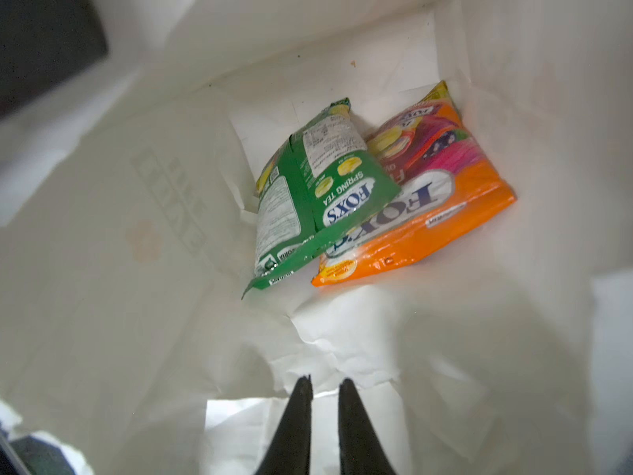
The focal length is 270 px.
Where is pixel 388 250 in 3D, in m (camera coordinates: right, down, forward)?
(0.045, 0.008, 0.166)

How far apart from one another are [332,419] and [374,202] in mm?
118

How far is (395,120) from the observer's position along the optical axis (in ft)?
0.729

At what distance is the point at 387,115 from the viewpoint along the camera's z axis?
0.810ft

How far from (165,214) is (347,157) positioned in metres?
0.132

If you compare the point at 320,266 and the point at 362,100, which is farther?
the point at 362,100

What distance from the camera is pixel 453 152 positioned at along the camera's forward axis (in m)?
0.165

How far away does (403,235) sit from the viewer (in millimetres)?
159

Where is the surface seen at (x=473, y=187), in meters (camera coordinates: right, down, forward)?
(0.086, -0.025, 0.142)

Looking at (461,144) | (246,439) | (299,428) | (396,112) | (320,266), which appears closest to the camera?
(299,428)

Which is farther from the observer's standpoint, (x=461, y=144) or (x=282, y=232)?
(x=282, y=232)

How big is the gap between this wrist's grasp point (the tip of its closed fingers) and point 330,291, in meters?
0.097

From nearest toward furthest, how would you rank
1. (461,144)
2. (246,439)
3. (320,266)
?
1. (246,439)
2. (461,144)
3. (320,266)

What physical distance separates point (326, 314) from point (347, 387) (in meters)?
0.097

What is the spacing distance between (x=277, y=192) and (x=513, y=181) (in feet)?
0.533

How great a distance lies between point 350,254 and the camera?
177 mm

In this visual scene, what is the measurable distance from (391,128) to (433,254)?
0.359ft

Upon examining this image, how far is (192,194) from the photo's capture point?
0.215m

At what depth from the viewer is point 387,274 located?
169 millimetres

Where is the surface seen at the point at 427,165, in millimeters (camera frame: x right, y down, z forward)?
(74, -44, 172)

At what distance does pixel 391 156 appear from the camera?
19.9 centimetres

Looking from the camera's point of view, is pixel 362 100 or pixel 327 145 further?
pixel 362 100

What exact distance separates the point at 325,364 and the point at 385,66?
9.08 inches

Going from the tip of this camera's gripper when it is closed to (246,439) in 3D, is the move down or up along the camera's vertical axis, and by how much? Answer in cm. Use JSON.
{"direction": "down", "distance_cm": 4.8}

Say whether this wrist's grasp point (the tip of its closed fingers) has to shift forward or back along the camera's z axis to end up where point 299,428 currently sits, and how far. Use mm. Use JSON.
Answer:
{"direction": "back", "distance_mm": 26}

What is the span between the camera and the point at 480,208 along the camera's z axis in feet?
0.454

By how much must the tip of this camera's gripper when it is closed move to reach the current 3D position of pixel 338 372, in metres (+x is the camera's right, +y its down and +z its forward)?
(0.011, 0.023, 0.060)
